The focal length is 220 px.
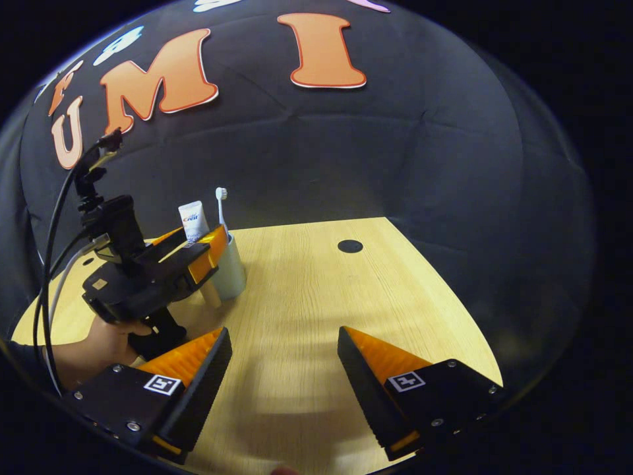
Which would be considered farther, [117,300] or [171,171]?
[171,171]

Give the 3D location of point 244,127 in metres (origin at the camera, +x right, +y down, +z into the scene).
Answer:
(-0.149, -0.283, 0.395)

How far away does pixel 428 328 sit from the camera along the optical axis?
0.255 meters

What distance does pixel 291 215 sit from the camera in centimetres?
55.3

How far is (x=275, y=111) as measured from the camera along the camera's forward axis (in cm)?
38.1

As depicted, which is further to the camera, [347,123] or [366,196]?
[366,196]

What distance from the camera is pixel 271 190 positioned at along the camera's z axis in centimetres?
50.1

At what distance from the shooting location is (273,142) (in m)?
0.426

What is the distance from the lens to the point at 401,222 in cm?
57.3

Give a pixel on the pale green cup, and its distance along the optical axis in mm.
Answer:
(231, 271), 313 mm

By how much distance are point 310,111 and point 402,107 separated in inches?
8.90

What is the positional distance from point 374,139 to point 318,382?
53.2 centimetres

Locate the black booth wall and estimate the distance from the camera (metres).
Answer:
(349,152), 0.458 metres

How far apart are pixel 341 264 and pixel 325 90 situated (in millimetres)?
426

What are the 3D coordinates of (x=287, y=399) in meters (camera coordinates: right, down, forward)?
(-0.021, 0.206, 0.169)

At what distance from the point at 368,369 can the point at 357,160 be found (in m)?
0.481

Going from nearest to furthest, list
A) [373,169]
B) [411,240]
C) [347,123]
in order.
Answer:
1. [347,123]
2. [373,169]
3. [411,240]

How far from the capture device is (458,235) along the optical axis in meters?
0.579

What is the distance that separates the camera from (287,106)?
1.233ft
